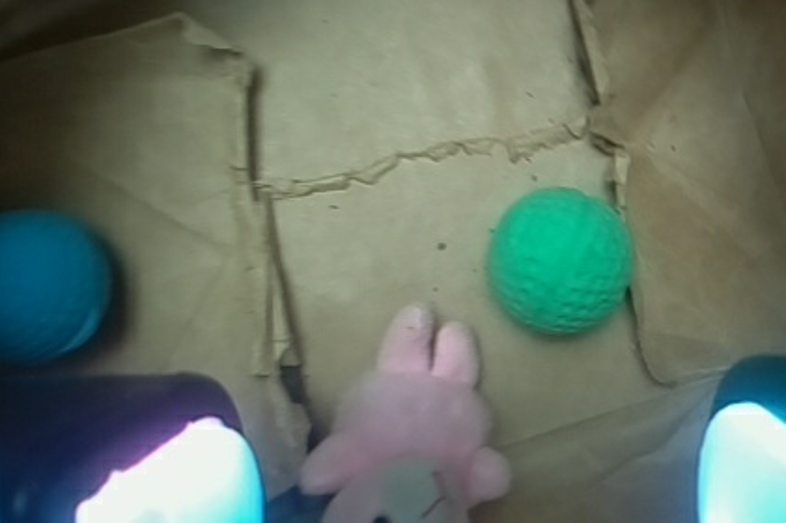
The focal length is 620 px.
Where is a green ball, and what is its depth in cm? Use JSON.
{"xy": [557, 262], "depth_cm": 15.7}
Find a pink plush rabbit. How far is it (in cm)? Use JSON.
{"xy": [400, 490], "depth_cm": 13.6}
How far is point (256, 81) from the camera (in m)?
0.19
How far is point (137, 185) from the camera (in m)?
0.18
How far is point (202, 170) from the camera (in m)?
0.18
